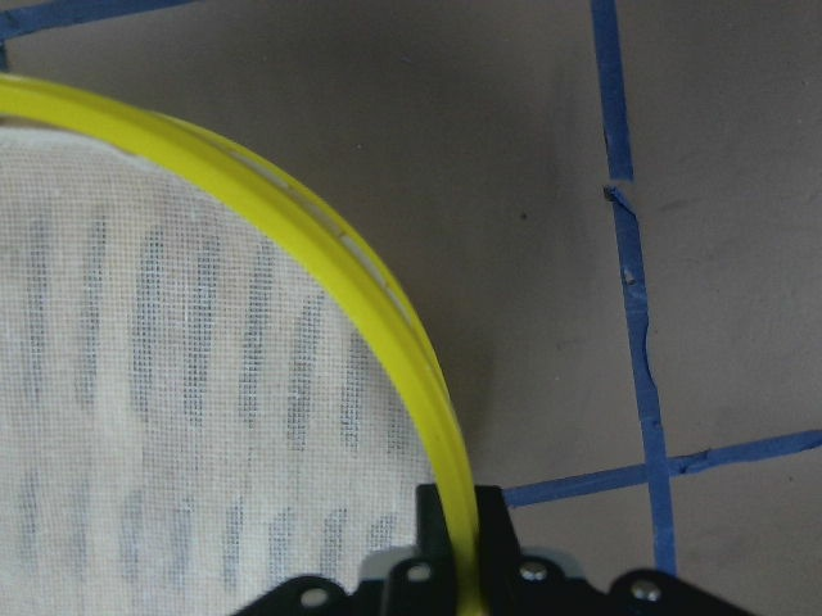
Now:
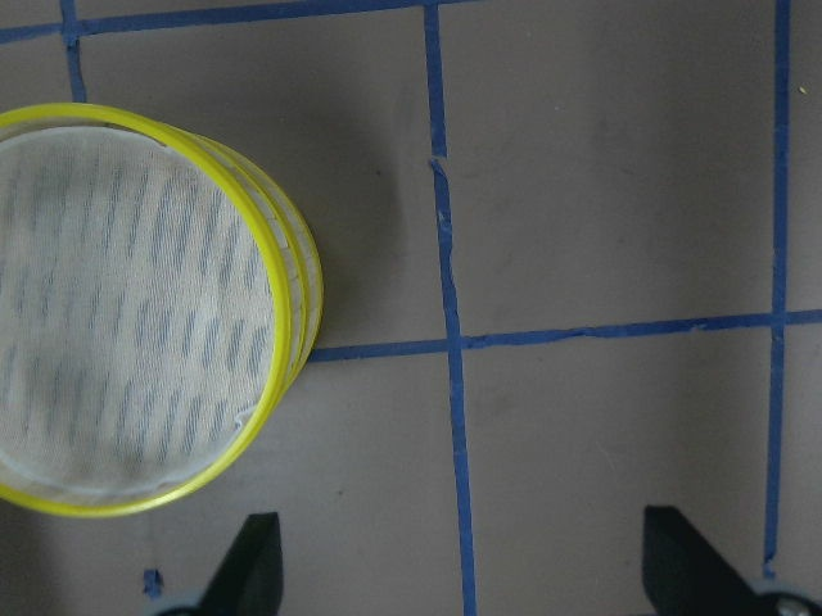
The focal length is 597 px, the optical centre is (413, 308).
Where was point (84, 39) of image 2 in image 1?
[13, 42]
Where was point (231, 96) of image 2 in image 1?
[272, 116]
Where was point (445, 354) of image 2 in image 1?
[644, 487]
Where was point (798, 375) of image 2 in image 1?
out of view
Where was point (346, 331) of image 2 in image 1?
[487, 470]
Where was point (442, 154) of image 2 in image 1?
[625, 176]
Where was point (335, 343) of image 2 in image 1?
hidden
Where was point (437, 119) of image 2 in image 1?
[615, 120]
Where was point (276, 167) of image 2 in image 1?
[356, 224]
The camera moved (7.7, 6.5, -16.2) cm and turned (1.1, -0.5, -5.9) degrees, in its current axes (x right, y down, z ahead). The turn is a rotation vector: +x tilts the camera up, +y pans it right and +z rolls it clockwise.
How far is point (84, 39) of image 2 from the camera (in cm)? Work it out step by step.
Same point in image 1: (13, 42)
Lens distortion: small
With the camera's turn undone = (13, 42) rotated by (-1.1, 0.5, 5.9) degrees = (52, 18)
Shift in x = 52 - 84 = -32 px
Pixels from centre = 52 - 413 = -361 px
Depth = (focal length * move right - pixels from centre * move ahead) / shift = (597 * 7.7 - (-361) * (-16.2)) / (-32) = (4596.9 - 5848.2) / (-32) = -1251.3 / (-32) = 39.1 cm
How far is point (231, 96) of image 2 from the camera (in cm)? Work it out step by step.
Same point in image 1: (272, 116)
Lens distortion: small
With the camera's turn undone = (272, 116) rotated by (-1.1, 0.5, 5.9) degrees = (298, 116)
Shift in x = 298 - 231 = 67 px
Pixels from centre = 298 - 413 = -115 px
Depth = (focal length * move right - pixels from centre * move ahead) / shift = (597 * 7.7 - (-115) * (-16.2)) / 67 = (4596.9 - 1863) / 67 = 2733.9 / 67 = 40.8 cm
